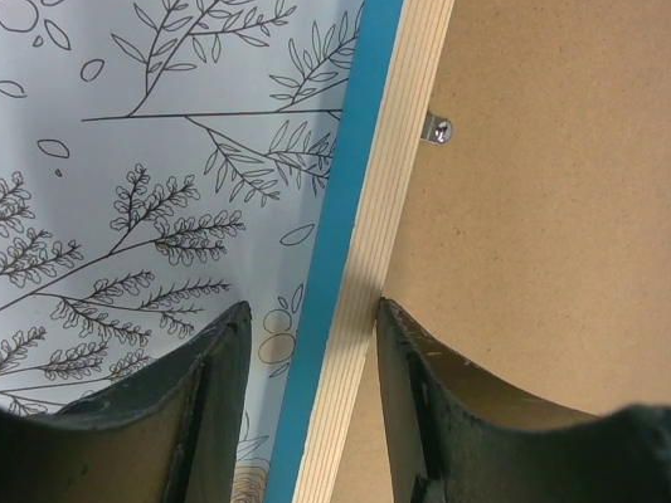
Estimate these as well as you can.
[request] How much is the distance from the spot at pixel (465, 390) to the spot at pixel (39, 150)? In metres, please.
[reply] 0.107 metres
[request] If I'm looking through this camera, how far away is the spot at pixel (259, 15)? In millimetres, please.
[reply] 125 millimetres
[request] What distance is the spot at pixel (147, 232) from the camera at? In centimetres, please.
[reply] 13.0 centimetres
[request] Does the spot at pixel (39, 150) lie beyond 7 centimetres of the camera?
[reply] yes
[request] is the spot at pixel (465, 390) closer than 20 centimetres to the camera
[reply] yes
